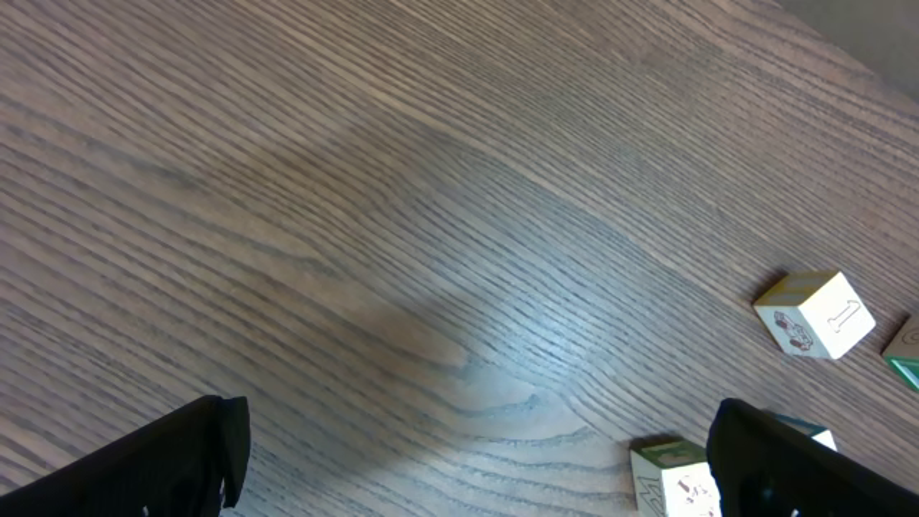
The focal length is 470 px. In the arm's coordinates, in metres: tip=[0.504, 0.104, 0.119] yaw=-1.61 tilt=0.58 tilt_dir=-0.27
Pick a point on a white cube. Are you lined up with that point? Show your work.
White cube: pixel (812, 309)
Where the gripper would land: (419, 361)
Error right in the image ≈ 0.177 m
Error up in the image ≈ 0.026 m
Image right, in the arm's axes = (cos(yaw), sin(yaw)) = (cos(-1.61), sin(-1.61)) = (-0.039, -0.999)
Image up, in the arm's axes = (-sin(yaw), cos(yaw)) = (0.999, -0.039)
Move = error right × image right + error up × image up = 0.177 × (-0.039, -0.999) + 0.026 × (0.999, -0.039) = (0.019, -0.178) m
Target = tip + move = (0.504, 0.104) + (0.019, -0.178) = (0.523, -0.074) m
Length of the move = √(0.019² + (-0.178)²) = 0.179 m
Lined up (within 0.02 m)? 0.179 ≥ 0.02, so no
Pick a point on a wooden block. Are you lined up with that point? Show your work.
Wooden block: pixel (898, 354)
Where the gripper would land: (419, 361)
Error right in the image ≈ 0.249 m
Error up in the image ≈ 0.005 m
Image right, in the arm's axes = (cos(yaw), sin(yaw)) = (cos(-1.61), sin(-1.61)) = (-0.039, -0.999)
Image up, in the arm's axes = (-sin(yaw), cos(yaw)) = (0.999, -0.039)
Move = error right × image right + error up × image up = 0.249 × (-0.039, -0.999) + 0.005 × (0.999, -0.039) = (-0.005, -0.249) m
Target = tip + move = (0.504, 0.104) + (-0.005, -0.249) = (0.499, -0.145) m
Length of the move = √((-0.005)² + (-0.249)²) = 0.249 m
Lined up (within 0.02 m)? 0.249 ≥ 0.02, so no
